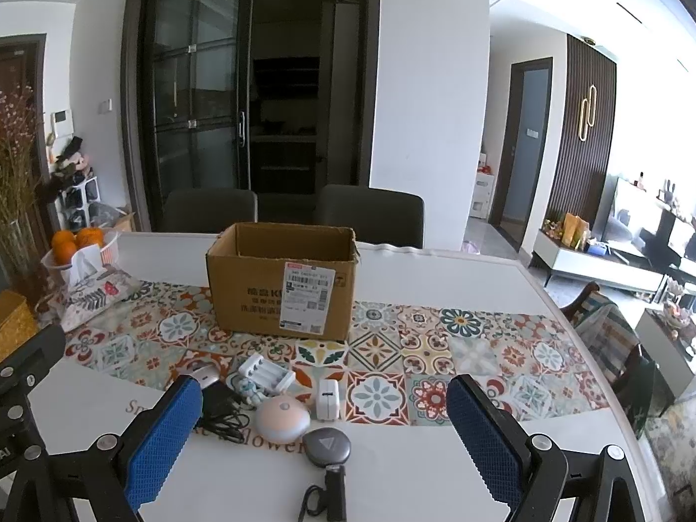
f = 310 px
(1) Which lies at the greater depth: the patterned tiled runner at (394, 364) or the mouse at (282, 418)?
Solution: patterned tiled runner
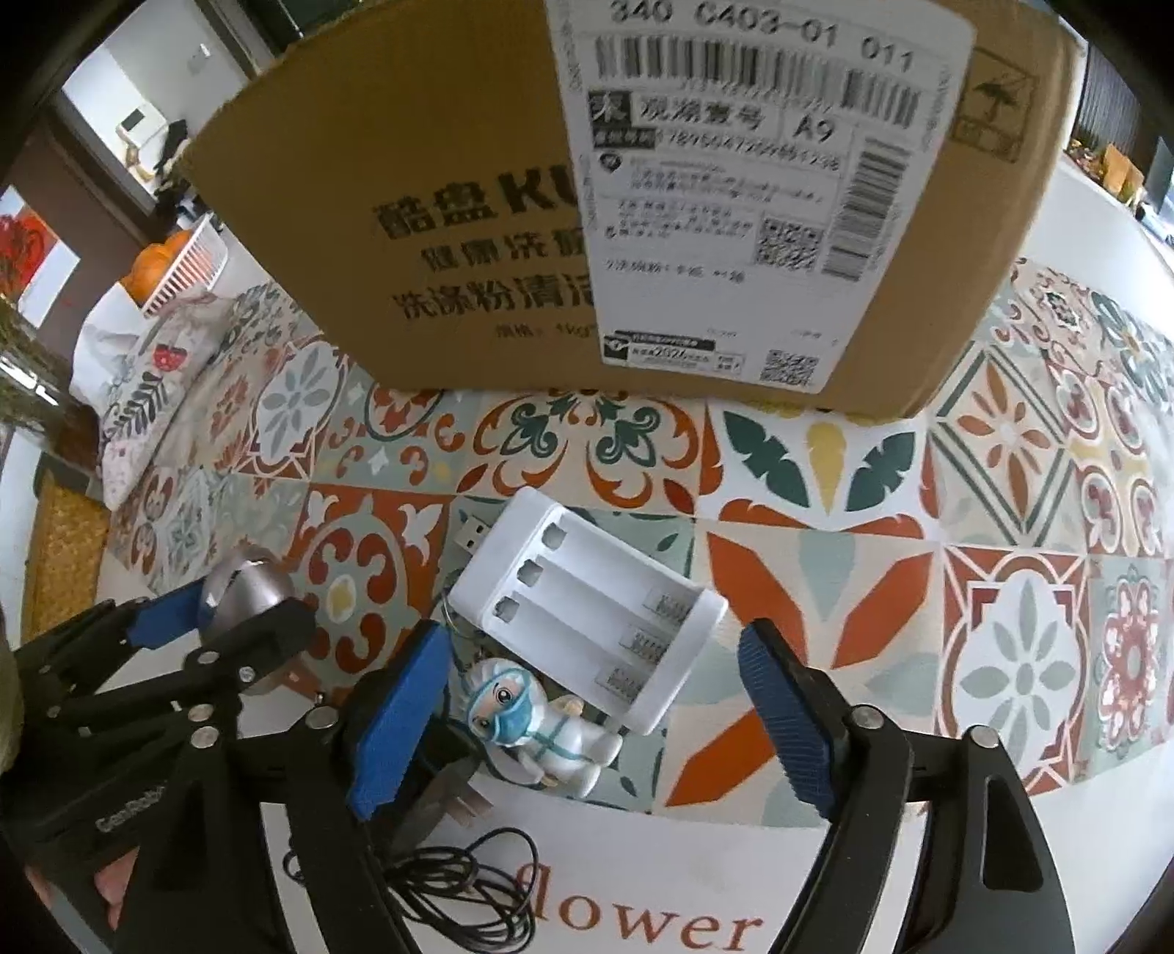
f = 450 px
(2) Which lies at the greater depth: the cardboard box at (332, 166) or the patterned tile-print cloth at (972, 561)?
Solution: patterned tile-print cloth
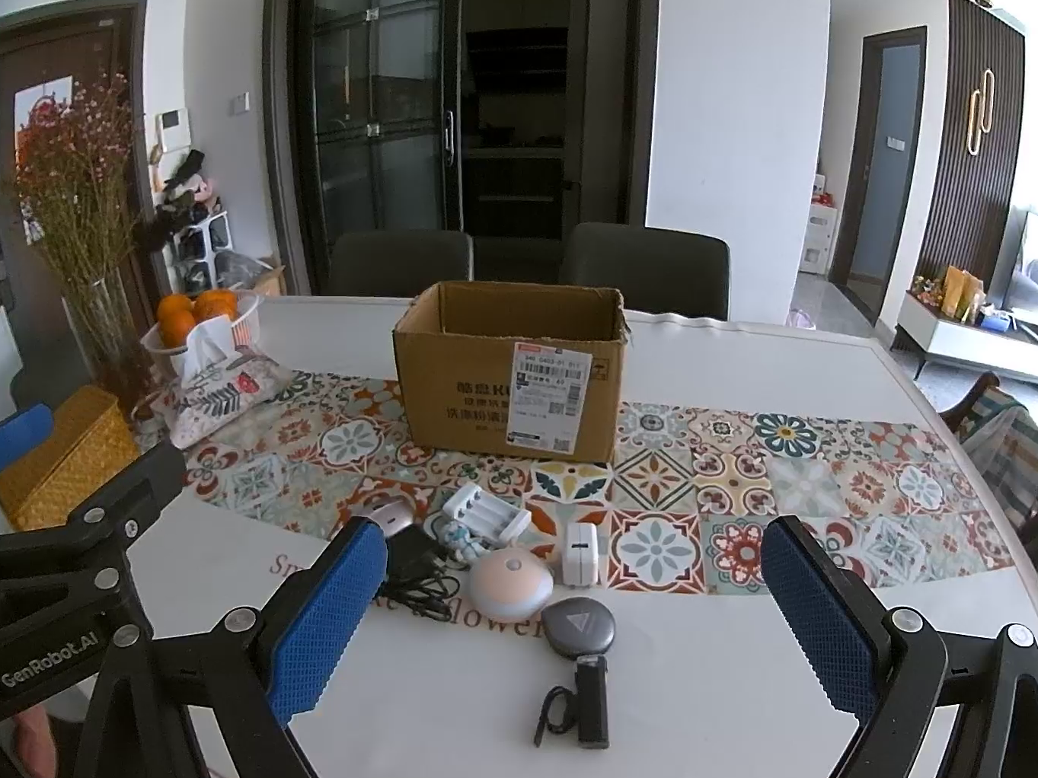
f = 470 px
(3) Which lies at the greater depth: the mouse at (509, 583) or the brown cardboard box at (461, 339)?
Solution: brown cardboard box
